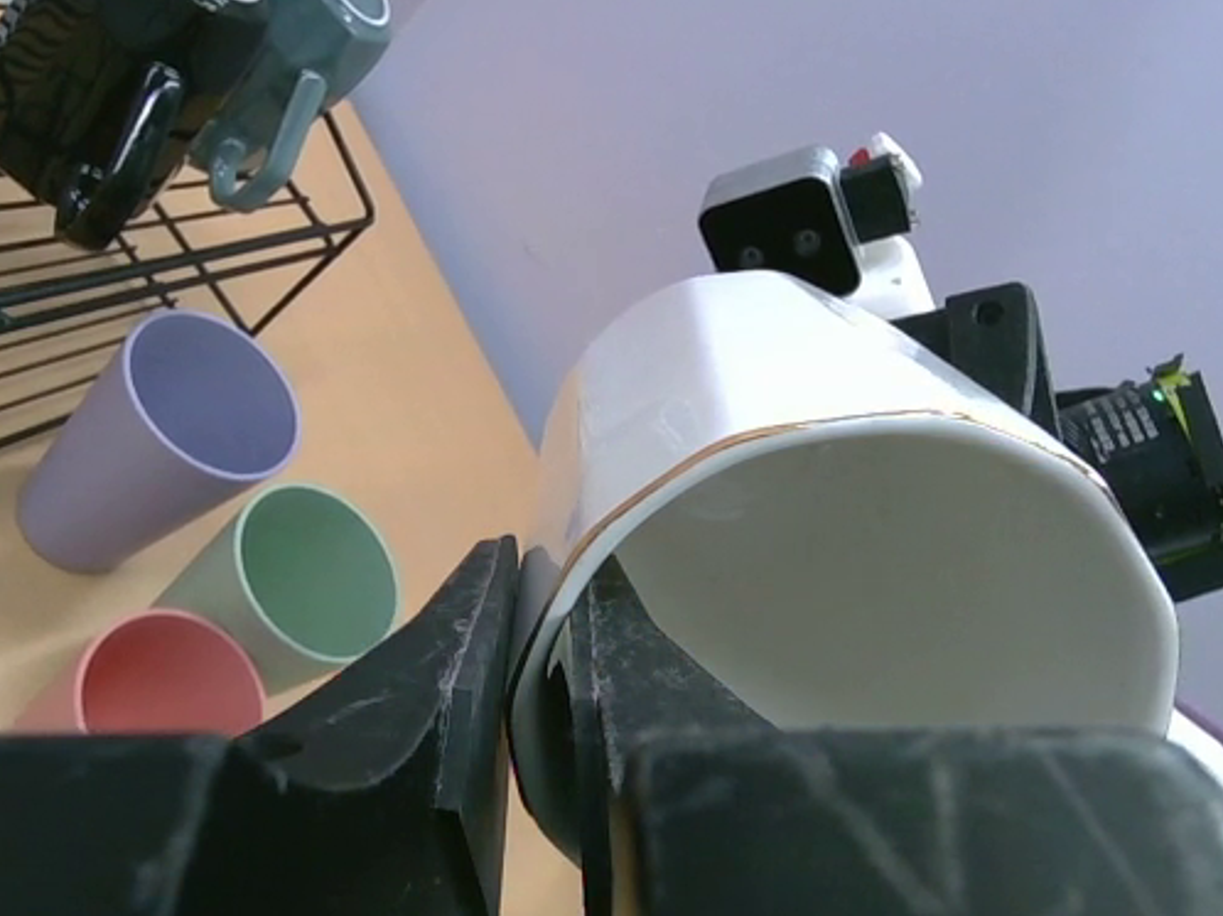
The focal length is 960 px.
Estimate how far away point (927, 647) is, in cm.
16.7
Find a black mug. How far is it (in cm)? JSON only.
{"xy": [131, 33], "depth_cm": 34.1}
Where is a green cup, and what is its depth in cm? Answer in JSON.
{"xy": [295, 578], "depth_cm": 46.6}
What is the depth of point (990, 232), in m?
0.696
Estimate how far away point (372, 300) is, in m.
0.777
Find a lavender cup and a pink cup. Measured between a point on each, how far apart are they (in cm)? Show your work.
Lavender cup: at (187, 418), depth ≈ 47.3 cm
Pink cup: at (165, 671), depth ≈ 39.6 cm
Gap across the image ≈ 11.0 cm
Depth gap = 47.3 - 39.6 = 7.7 cm
Total distance = √(gap across the image² + depth gap²) = √(11.0² + 7.7²) = 13.4 cm
